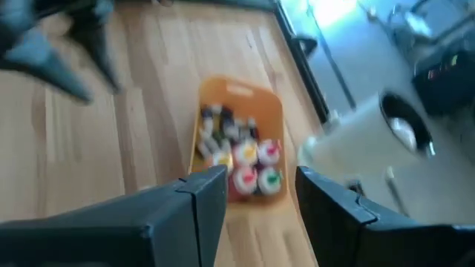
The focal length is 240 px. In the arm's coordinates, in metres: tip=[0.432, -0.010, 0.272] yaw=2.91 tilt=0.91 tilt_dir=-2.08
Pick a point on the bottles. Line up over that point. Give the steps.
Bottles: pixel (249, 160)
Going straight down, the gripper lands at: (183, 237)
Error right in the image: about 0.063 m
Error up in the image: about 0.088 m
Image right, in the arm's axes = (cos(yaw), sin(yaw)) = (cos(2.91), sin(2.91)) = (-0.973, 0.230)
Image up, in the arm's axes = (-sin(yaw), cos(yaw)) = (-0.230, -0.973)
Move = error right * image right + error up * image up = 0.063 * (-0.973, 0.230) + 0.088 * (-0.230, -0.973) = (-0.082, -0.071) m
Target = tip + move = (0.432, -0.010) + (-0.082, -0.071) = (0.350, -0.081) m
Distance to move = sqrt((-0.082)^2 + (-0.071)^2) = 0.108 m
Lined up to begin with (within 0.02 m)? 0.108 >= 0.02, so no
